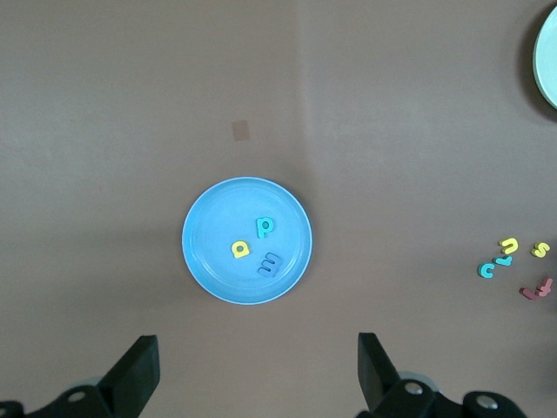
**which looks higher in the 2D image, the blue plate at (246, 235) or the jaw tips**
The blue plate at (246, 235)

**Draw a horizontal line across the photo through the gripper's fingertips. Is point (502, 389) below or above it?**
Below

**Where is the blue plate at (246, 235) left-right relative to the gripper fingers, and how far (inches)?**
Left: 1.8 inches

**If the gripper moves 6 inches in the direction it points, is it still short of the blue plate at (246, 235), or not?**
Yes

